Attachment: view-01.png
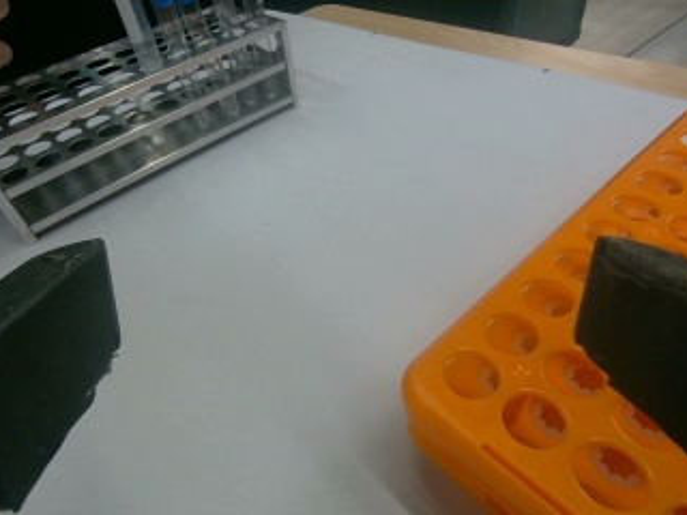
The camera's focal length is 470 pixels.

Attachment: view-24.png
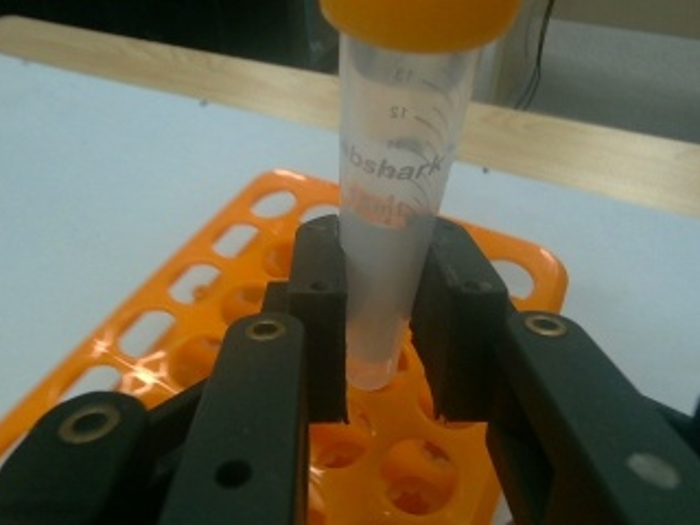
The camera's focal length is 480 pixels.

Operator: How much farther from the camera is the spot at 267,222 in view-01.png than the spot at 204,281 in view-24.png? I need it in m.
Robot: 0.137
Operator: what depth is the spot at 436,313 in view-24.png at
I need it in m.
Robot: 0.084
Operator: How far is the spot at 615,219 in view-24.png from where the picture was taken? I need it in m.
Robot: 0.232
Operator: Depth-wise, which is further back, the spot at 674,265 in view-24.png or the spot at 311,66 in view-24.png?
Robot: spot at 311,66 in view-24.png
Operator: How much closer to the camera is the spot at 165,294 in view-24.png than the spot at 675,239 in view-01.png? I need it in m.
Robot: 0.034
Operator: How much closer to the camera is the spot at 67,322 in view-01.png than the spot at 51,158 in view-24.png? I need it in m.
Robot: 0.231
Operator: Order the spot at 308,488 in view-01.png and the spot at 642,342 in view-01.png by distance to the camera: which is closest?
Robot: spot at 642,342 in view-01.png
